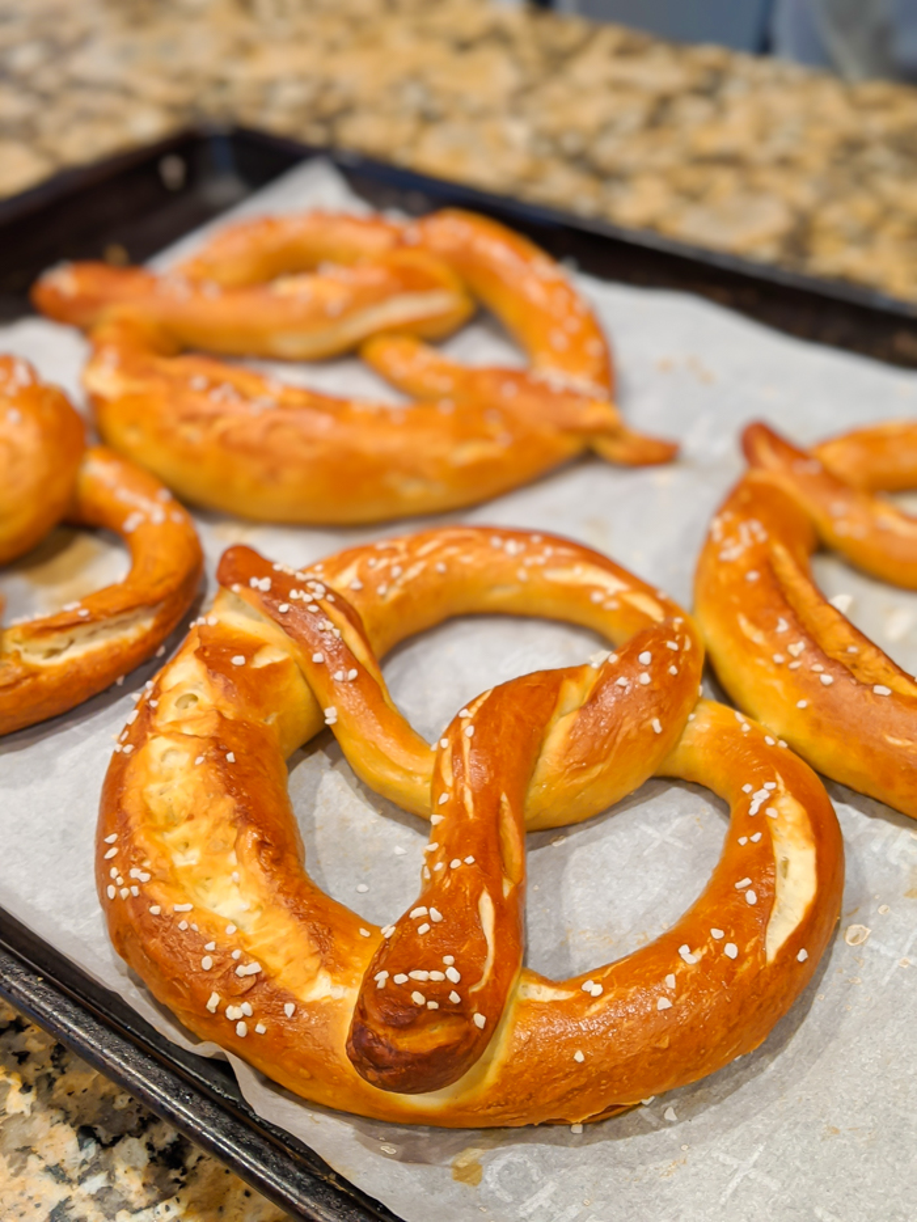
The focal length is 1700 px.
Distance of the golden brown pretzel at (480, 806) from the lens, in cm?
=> 31 cm.
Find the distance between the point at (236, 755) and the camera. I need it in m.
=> 0.32 m.
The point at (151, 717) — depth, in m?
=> 0.32 m.
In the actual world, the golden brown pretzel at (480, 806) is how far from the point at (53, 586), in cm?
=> 12 cm.
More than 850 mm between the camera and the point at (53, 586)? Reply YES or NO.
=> NO.
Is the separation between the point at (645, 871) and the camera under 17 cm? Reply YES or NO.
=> NO.
